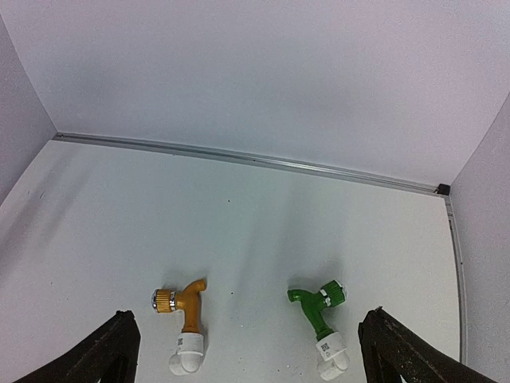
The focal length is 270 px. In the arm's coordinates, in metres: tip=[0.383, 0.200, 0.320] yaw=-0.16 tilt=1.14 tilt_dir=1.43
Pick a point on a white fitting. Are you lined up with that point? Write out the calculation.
White fitting: at (185, 362)
Where the gripper would land, going straight down: (259, 367)
Error right in the picture ~ -0.105 m
Error up in the picture ~ 0.001 m
Picture right, in the arm's axes = (cos(yaw), sin(yaw)) = (cos(-0.16), sin(-0.16)) = (0.987, -0.159)
Picture up, in the arm's axes = (-sin(yaw), cos(yaw)) = (0.159, 0.987)
Move = error right * picture right + error up * picture up = -0.105 * (0.987, -0.159) + 0.001 * (0.159, 0.987) = (-0.103, 0.018) m
Goal = tip + move = (0.383, 0.200) + (-0.103, 0.018) = (0.280, 0.218) m
Length of the move = sqrt((-0.103)**2 + 0.018**2) = 0.105 m
Lined up (within 0.02 m)? 0.105 >= 0.02, so no
